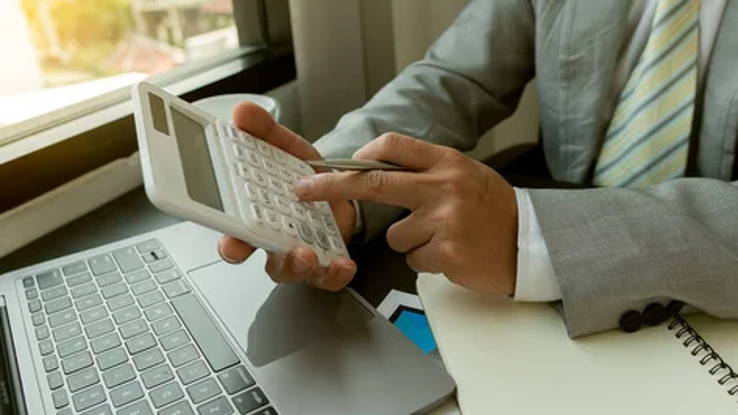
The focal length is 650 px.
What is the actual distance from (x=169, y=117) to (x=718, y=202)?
0.41m

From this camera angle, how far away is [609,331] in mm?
460

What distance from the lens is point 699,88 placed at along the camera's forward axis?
655 mm

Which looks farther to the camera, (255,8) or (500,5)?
(255,8)

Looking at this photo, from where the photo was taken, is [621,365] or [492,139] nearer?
[621,365]

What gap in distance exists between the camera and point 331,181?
48 centimetres

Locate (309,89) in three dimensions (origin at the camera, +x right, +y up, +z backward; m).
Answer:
(-0.09, 0.17, -0.95)

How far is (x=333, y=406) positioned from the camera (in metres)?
0.40

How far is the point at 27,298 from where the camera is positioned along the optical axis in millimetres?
538

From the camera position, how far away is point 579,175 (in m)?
0.77

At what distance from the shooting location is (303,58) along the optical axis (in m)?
0.93

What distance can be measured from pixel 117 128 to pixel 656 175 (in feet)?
2.07

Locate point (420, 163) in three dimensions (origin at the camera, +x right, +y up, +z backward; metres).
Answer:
(0.04, 0.04, -0.51)

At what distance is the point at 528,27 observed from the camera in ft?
2.66

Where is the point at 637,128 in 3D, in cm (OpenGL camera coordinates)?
(28, 8, -68)

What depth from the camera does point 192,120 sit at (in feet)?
1.65

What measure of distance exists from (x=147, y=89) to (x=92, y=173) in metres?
0.35

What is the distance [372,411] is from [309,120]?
2.14ft

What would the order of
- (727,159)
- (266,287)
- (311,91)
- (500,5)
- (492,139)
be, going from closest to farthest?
(266,287) → (727,159) → (500,5) → (311,91) → (492,139)

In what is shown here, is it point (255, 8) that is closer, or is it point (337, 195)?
point (337, 195)

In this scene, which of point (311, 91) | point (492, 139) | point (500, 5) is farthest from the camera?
point (492, 139)

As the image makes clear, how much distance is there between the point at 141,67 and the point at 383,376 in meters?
0.69

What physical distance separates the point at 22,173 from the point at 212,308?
14.2 inches
